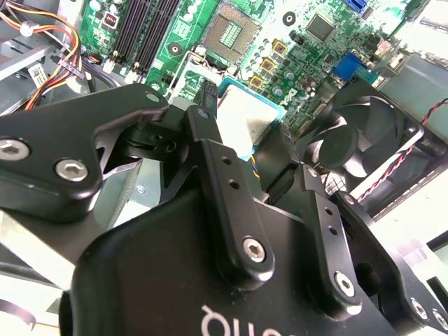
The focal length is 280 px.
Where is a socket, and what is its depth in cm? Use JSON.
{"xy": [231, 31], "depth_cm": 24.6}
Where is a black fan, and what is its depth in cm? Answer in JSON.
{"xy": [357, 134], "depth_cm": 19.6}
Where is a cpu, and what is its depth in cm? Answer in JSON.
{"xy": [241, 115], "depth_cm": 15.0}
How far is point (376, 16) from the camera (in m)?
0.242
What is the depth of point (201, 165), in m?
0.089
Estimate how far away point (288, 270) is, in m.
0.076
